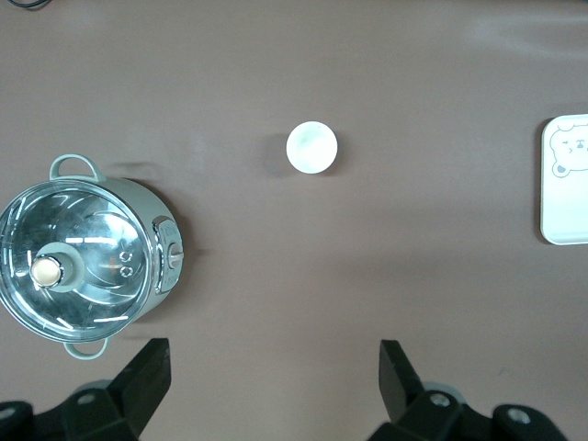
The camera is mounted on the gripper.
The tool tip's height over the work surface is 19 inches.
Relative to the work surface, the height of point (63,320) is 4 inches.
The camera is 25 inches above the work surface.
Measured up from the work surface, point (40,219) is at 4 inches.
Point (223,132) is 0 inches above the work surface.
